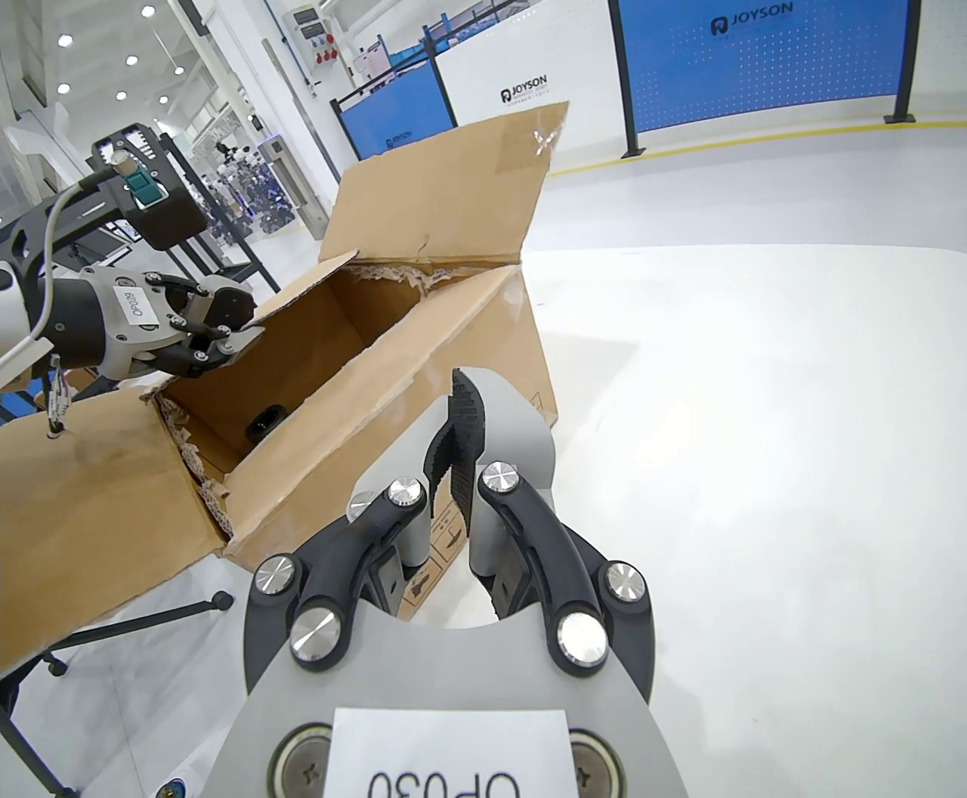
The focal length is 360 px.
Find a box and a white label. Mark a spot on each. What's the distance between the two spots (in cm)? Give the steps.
Box: at (156, 480), depth ≈ 19.2 cm
White label: at (384, 752), depth ≈ 4.6 cm
Difference in the image plane ≈ 14.9 cm
Depth difference = 19.2 − 4.6 = 14.6 cm
Distance = √(difference in the image plane² + depth difference²) = √(14.9² + 14.6²) = 20.9 cm
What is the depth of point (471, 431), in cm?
10.6
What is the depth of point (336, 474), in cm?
19.0
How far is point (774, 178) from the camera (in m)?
1.55
